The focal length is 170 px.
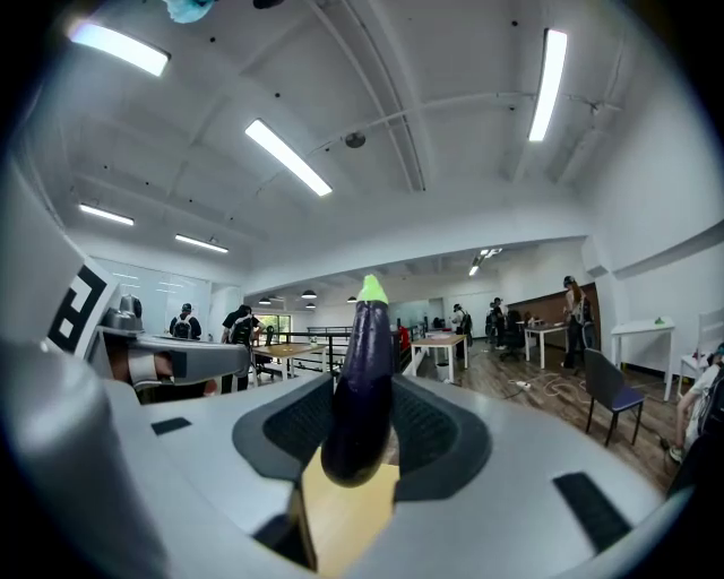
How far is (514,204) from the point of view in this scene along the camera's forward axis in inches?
86.39

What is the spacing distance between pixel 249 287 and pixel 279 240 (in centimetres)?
190.8

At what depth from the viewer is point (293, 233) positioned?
169.12 inches

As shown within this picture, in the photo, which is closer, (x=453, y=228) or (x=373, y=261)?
(x=453, y=228)

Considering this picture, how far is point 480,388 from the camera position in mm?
2266

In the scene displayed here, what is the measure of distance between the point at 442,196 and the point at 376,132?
1.616 metres

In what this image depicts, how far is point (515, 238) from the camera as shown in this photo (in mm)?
2157

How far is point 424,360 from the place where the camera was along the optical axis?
15.358 feet

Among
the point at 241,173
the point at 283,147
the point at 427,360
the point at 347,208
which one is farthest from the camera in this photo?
the point at 427,360

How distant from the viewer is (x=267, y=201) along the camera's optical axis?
3.340 meters

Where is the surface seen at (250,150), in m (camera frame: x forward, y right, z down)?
(2.049, -1.907, -2.351)

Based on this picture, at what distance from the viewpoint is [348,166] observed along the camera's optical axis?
259.2 centimetres

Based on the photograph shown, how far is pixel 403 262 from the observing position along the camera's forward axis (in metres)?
3.026

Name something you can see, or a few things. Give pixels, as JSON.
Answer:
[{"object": "eggplant", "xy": [358, 389]}]

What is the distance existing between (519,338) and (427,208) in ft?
13.403

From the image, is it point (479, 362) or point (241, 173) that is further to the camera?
point (479, 362)

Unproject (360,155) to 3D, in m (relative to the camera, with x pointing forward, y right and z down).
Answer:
(2.362, -0.073, -2.228)

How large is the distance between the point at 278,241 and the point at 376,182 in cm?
319.3
